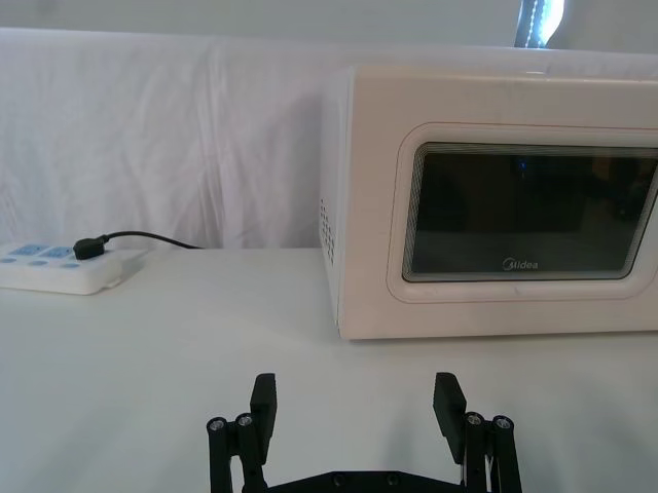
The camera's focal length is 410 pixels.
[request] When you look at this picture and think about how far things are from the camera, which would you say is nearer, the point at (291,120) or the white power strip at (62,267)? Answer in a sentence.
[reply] Out of the point at (291,120) and the white power strip at (62,267), closest to the camera is the white power strip at (62,267).
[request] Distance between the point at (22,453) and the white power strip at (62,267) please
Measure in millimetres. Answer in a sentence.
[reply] A string stretched from the point at (22,453) to the white power strip at (62,267) would measure 262 millimetres.
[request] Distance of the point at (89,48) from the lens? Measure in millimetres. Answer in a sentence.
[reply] From the viewpoint of this photo, the point at (89,48) is 578 millimetres away.
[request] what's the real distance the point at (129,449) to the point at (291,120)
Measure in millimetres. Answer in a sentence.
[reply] As the crow flies, the point at (129,449) to the point at (291,120) is 498 millimetres.
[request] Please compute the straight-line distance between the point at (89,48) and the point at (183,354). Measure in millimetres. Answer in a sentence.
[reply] The estimated distance from the point at (183,354) to the point at (89,48) is 482 millimetres.
